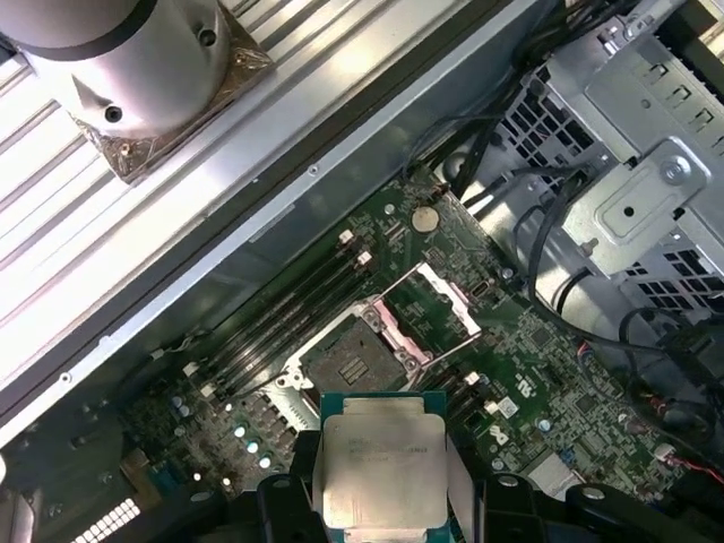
The pale silvery square cpu at column 379, row 471 or the point at column 76, row 473, farther from camera?
=> It would be the point at column 76, row 473.
I'm wondering how far the pale silvery square cpu at column 379, row 471 is from the point at column 76, row 473. (Unit: mm) A rough figure will do.
=> It's about 188 mm.
Estimate the distance from the camera to the point at column 161, row 233. (Unit: mm) A rough figure will do.
=> Roughly 367 mm from the viewpoint.
What's the depth to the point at column 266, row 298? (Unit: mm) A rough figure will do.
=> The depth is 336 mm.
How far is the point at column 453, row 28 away from the point at column 290, row 368? (Unit: mm) A rough figure will do.
=> Approximately 242 mm.
How far does the camera sit from the point at column 453, row 28? (Unit: mm) A rough figure will do.
=> Roughly 196 mm from the viewpoint.
Need to know the nearer one: the point at column 290, row 368 or the point at column 360, row 525.
=> The point at column 360, row 525 is nearer.
